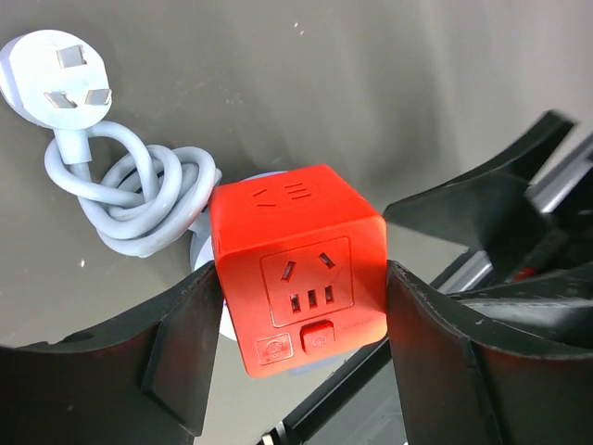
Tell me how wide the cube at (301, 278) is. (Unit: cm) About 5.8 cm, judging by the image.
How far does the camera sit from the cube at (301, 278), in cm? 12.3 cm.
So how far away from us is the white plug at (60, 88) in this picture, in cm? Approximately 14.0 cm.
